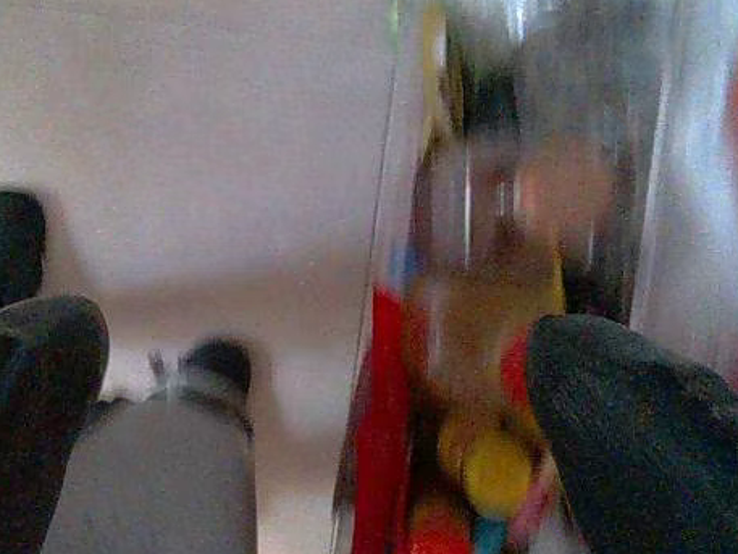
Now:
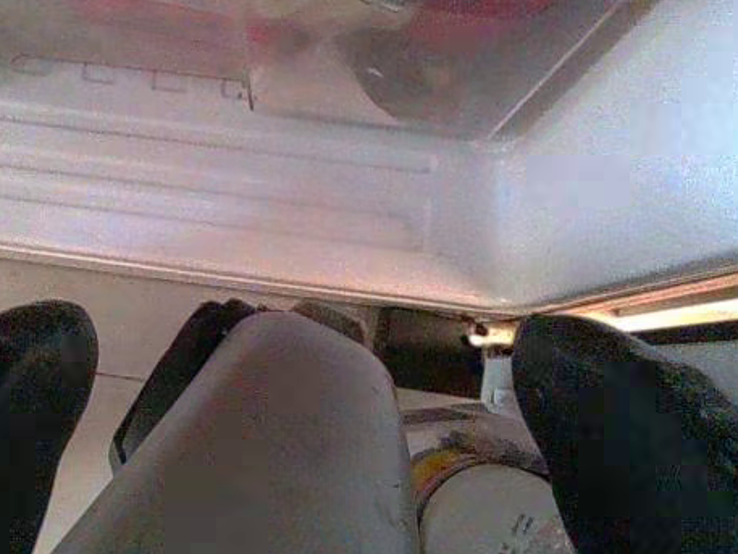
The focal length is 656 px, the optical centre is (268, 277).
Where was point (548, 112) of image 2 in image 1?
out of view
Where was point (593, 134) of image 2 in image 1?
out of view
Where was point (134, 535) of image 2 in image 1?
on the gripper
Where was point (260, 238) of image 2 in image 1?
out of view
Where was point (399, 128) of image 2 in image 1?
out of view
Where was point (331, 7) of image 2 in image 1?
out of view
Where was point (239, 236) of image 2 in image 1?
out of view
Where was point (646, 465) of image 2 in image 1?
on the gripper
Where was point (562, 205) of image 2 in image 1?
out of view
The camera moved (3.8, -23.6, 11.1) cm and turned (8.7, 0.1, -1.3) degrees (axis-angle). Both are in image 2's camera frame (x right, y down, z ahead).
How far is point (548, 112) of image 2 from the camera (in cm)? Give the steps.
Match in image 1: out of view, so can't triangulate
Depth ≈ 39.0 cm
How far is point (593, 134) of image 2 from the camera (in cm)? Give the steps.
Match in image 1: out of view, so can't triangulate
Depth ≈ 34.4 cm
